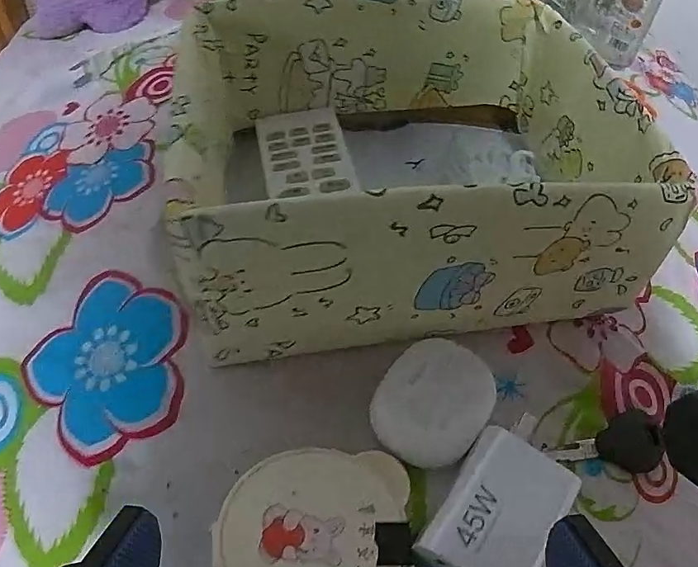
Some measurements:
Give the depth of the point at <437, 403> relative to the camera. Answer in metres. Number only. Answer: 0.196
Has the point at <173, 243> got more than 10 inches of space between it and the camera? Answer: No.
